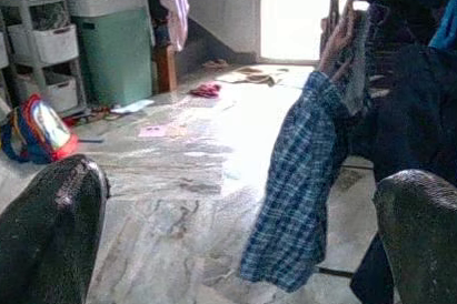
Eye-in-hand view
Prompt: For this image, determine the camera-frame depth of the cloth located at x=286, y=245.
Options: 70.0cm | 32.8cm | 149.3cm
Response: 70.0cm

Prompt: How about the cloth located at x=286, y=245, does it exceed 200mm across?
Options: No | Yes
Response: No

